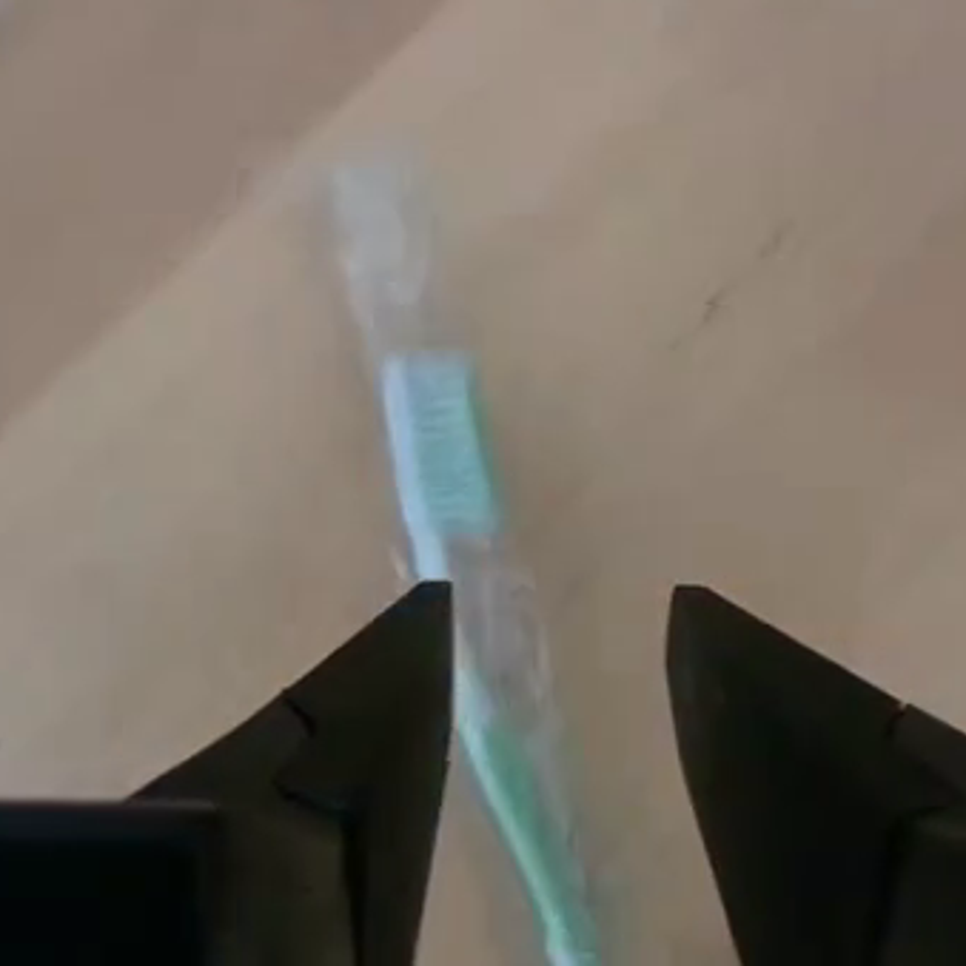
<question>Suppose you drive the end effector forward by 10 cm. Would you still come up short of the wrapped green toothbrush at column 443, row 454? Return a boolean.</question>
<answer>False</answer>
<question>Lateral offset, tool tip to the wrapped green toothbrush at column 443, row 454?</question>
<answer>Should be 1.6 cm to the left.</answer>
